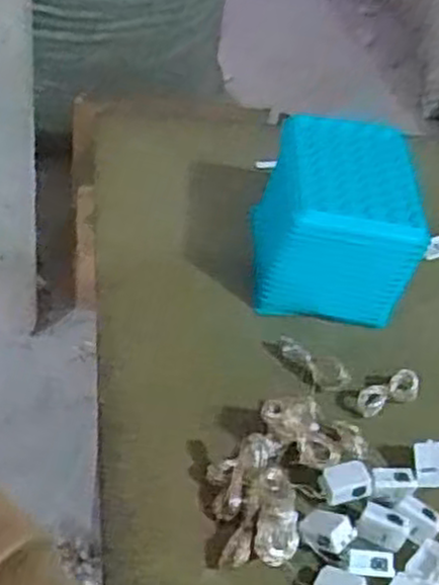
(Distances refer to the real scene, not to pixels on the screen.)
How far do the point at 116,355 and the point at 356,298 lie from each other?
6.60 inches

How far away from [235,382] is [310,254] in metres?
0.098

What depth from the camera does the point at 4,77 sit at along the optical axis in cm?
105.5

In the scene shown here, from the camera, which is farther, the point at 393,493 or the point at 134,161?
the point at 134,161

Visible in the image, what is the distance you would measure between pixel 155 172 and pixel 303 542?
0.338 meters

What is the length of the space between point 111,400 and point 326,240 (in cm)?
17.2

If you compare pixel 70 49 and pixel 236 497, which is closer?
pixel 236 497

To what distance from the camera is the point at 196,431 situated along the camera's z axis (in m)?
0.462

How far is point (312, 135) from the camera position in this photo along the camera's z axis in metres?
0.564

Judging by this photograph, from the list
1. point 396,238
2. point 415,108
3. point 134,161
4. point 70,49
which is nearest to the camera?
point 396,238

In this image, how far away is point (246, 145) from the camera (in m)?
0.674

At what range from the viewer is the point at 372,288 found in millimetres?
526

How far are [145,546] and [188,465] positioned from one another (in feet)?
0.199

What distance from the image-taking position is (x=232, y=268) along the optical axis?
1.916ft

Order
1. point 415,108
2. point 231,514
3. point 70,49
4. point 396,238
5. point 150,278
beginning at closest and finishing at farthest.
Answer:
point 231,514, point 396,238, point 150,278, point 70,49, point 415,108

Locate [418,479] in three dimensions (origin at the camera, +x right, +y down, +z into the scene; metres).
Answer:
(0.117, 0.110, 0.451)

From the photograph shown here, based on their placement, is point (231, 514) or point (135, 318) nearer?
point (231, 514)

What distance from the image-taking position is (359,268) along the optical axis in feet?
1.706

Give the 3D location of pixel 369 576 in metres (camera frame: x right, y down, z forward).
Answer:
(0.079, 0.149, 0.394)

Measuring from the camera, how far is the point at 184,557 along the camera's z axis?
1.299 ft

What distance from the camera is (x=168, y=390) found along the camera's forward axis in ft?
1.589

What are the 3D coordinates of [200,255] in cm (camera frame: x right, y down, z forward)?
(-1.5, -2.7, 59.1)

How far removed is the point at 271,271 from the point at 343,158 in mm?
99
